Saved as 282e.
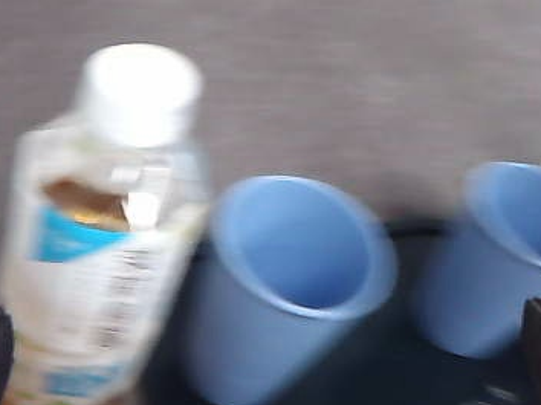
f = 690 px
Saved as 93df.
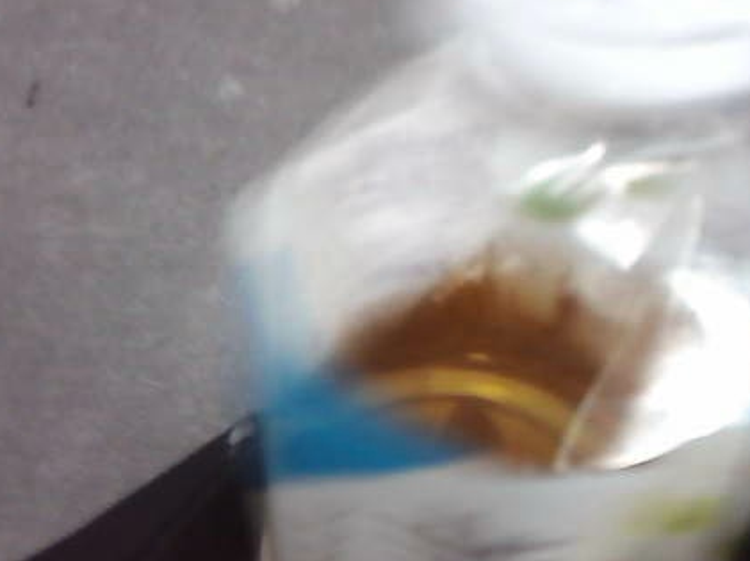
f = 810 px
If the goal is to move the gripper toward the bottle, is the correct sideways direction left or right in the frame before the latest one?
left

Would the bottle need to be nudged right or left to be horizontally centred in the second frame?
left

